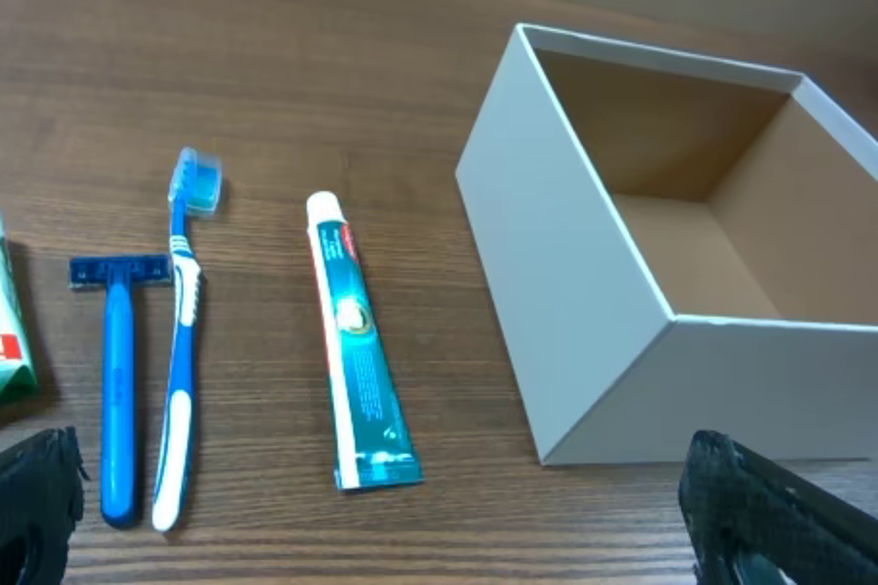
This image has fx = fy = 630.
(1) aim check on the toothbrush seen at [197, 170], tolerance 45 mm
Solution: nope
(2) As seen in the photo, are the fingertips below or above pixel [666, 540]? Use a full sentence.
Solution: In the photo, the fingertips are above pixel [666, 540].
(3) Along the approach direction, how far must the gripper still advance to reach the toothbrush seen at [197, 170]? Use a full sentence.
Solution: Projected onto the approach axis, the distance from the fingertips to the toothbrush seen at [197, 170] comes to 234 mm.
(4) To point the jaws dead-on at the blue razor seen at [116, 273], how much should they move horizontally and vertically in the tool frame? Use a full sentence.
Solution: In the gripper's frame, pointing the fingers straight at the blue razor seen at [116, 273] calls for a shift of 115 mm left and 59 mm down.
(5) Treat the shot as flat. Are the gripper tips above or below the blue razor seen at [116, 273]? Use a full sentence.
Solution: The gripper tips appear below the blue razor seen at [116, 273] in the shot.
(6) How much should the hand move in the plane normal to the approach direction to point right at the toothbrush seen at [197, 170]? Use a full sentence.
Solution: To center the toothbrush seen at [197, 170] on the tool axis, the gripper moves 97 mm left and 38 mm down.
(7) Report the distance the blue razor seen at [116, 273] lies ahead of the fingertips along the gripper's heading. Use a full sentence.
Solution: The remaining forward travel before the fingers are even with the blue razor seen at [116, 273] is 163 mm.
